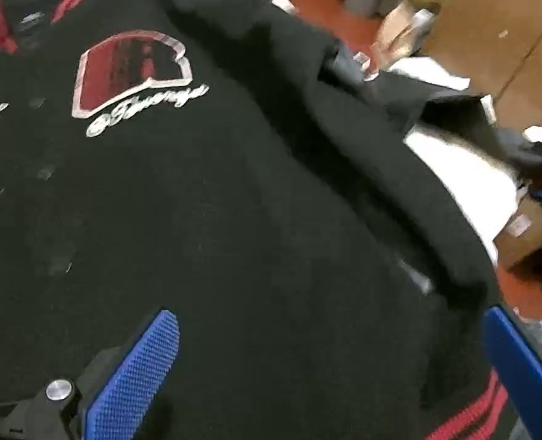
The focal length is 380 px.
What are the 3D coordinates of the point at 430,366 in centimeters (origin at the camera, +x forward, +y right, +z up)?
(19.8, 9.2, -8.9)

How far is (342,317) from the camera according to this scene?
20.2cm

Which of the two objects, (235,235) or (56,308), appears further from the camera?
(235,235)

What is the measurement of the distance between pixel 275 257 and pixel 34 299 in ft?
0.45

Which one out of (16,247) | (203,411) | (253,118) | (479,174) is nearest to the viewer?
(203,411)

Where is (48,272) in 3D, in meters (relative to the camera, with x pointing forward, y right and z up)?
(0.181, -0.124, -0.029)

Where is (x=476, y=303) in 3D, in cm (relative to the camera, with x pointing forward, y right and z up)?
(20.8, 12.7, -5.4)

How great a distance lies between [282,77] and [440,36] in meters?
1.28

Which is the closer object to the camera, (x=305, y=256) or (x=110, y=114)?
(x=305, y=256)

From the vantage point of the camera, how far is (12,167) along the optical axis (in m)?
0.26

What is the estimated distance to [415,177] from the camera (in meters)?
0.25

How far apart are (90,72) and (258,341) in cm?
30.9

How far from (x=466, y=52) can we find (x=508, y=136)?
103.4 cm

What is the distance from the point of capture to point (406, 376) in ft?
0.63

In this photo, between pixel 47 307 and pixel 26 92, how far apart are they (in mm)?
270

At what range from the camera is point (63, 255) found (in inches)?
7.53

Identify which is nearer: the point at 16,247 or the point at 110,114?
the point at 16,247

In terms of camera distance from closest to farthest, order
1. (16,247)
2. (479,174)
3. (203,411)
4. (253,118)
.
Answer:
(203,411)
(16,247)
(253,118)
(479,174)

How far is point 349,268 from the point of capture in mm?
217

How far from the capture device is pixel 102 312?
0.563 feet

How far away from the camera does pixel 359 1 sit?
1.59 metres

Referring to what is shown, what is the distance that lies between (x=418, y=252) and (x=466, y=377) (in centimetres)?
9.0

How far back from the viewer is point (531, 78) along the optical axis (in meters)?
1.00
